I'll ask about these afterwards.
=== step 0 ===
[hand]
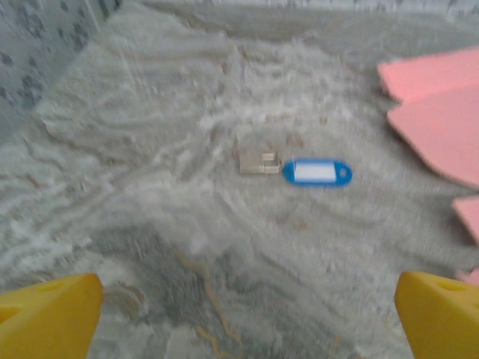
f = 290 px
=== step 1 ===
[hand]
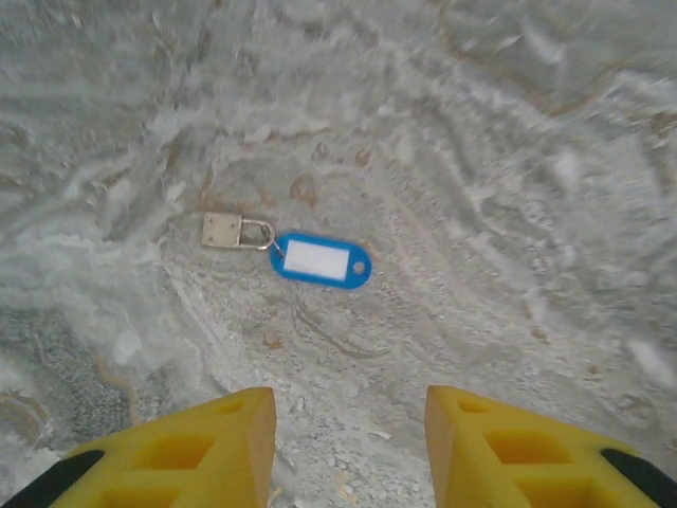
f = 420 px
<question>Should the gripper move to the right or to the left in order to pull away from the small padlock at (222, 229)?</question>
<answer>right</answer>
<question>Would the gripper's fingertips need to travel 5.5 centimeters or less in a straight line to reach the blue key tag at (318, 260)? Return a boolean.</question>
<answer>false</answer>
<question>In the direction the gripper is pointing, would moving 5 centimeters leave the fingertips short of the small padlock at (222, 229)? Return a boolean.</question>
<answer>true</answer>
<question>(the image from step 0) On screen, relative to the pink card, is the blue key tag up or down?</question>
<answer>down</answer>
